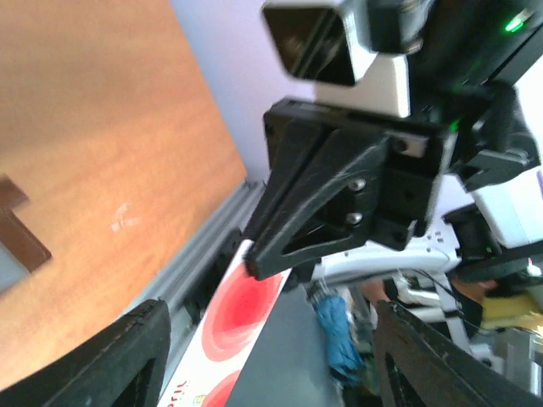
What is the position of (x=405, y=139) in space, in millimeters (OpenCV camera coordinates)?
(66, -29, 158)

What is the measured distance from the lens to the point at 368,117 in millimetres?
168

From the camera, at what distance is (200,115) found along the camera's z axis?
1.950ft

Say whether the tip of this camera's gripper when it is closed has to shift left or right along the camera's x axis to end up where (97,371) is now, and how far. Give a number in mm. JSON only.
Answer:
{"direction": "left", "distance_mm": 34}

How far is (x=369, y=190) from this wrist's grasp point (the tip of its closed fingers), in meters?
0.092

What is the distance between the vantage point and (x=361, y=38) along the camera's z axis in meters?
0.133

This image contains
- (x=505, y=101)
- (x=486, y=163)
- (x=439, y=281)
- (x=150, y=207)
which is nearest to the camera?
(x=505, y=101)

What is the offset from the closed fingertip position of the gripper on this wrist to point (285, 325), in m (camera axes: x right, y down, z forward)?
(0.032, 0.212, 0.561)

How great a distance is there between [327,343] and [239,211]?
430mm

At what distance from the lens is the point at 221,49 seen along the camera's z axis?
656 millimetres

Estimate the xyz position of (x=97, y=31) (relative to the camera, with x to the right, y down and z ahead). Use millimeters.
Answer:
(-215, -213, 414)

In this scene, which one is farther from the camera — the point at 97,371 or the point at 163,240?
the point at 163,240

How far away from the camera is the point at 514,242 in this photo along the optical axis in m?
0.390

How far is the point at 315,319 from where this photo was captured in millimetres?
812

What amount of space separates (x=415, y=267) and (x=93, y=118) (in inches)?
17.12

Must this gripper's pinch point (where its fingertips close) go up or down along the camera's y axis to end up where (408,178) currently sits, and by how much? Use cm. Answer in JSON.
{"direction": "up", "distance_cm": 4.5}

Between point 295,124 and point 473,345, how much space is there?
0.774 metres

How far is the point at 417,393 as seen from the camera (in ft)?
0.248

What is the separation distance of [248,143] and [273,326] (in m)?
0.377

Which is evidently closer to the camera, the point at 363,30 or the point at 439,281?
the point at 363,30

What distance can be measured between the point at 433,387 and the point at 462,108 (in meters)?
0.213

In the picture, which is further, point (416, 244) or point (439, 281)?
point (439, 281)

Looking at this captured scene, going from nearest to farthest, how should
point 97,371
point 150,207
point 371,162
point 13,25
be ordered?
point 97,371 < point 371,162 < point 13,25 < point 150,207

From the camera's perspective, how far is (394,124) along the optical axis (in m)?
0.163

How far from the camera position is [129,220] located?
37.2cm

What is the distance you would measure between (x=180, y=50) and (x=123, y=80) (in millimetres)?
203

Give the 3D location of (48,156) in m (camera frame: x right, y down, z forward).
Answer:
(-0.204, -0.041, 0.306)
